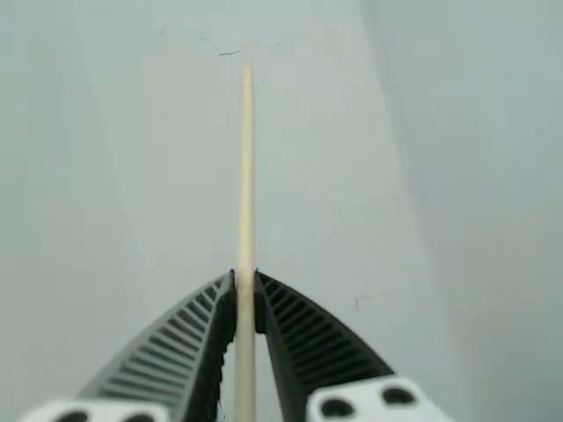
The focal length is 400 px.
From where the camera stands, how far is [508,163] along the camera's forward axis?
0.49 meters

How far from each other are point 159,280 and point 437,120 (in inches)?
16.10

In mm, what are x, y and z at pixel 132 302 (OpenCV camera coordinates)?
(-191, 118, 518)

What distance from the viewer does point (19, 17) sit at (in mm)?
501

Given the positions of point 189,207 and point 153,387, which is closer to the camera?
point 153,387

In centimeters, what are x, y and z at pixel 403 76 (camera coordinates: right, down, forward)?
(15.7, -17.3, 50.5)

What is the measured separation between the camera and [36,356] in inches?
19.04

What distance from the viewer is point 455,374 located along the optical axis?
48.8cm

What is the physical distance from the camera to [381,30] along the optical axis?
0.51m

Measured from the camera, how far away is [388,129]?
1.651 ft

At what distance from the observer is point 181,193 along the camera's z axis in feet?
1.69

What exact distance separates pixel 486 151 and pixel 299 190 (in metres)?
0.24

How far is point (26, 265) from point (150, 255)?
0.15 meters

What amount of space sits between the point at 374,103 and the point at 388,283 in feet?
0.75

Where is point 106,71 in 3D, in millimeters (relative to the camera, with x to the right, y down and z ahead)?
(-222, -180, 511)

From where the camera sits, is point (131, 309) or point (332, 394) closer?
point (332, 394)

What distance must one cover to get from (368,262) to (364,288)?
3.4 centimetres

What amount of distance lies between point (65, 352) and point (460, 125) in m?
0.58

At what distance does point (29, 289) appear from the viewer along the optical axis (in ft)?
1.62

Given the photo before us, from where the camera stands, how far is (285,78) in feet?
1.68

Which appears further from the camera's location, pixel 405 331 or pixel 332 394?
pixel 405 331
